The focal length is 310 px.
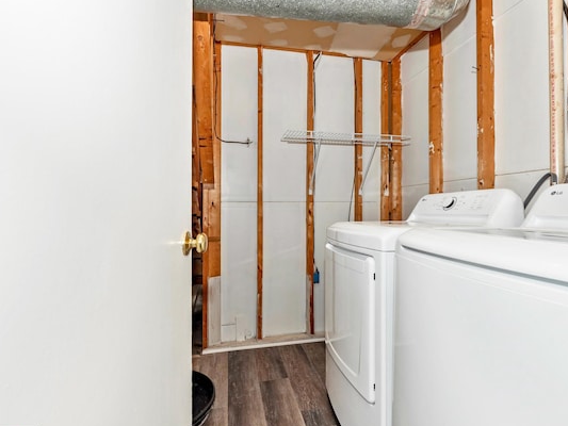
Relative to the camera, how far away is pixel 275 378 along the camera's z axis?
6.77ft

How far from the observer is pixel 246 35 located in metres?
2.40

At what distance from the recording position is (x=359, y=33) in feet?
7.52

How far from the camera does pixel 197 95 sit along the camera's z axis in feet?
5.83

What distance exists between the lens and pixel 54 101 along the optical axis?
1.21 feet

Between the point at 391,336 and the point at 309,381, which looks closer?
the point at 391,336

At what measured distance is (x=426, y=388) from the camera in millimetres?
889

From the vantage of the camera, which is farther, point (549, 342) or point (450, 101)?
point (450, 101)

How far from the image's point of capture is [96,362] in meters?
0.47

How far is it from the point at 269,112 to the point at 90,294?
234 centimetres

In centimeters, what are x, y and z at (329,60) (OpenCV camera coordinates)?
(41, -134, 265)

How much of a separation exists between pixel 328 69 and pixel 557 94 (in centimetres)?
175

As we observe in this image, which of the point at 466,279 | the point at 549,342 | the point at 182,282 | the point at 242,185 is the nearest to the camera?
the point at 549,342

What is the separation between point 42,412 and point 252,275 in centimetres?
228

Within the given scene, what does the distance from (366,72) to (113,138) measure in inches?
106

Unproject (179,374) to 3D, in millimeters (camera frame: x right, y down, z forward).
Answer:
(-295, 458, 918)

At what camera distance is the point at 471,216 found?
149cm

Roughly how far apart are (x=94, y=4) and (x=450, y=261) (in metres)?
0.89

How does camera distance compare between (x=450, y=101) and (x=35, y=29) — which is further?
(x=450, y=101)

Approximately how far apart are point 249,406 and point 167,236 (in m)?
1.45

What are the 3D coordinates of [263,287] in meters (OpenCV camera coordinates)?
(-0.16, 0.61, 2.62)

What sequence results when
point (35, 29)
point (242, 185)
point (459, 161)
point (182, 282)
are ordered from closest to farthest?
point (35, 29), point (182, 282), point (459, 161), point (242, 185)

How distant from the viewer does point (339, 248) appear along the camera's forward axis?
1523 mm
